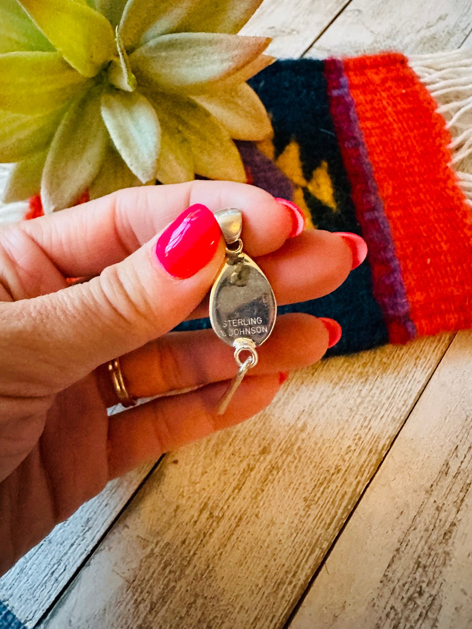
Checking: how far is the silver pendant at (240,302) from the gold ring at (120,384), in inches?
roughly 2.1 inches

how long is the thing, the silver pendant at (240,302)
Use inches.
roughly 1.8 inches

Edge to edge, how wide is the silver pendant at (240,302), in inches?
roughly 0.6 inches

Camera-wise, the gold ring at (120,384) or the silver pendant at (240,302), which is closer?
the silver pendant

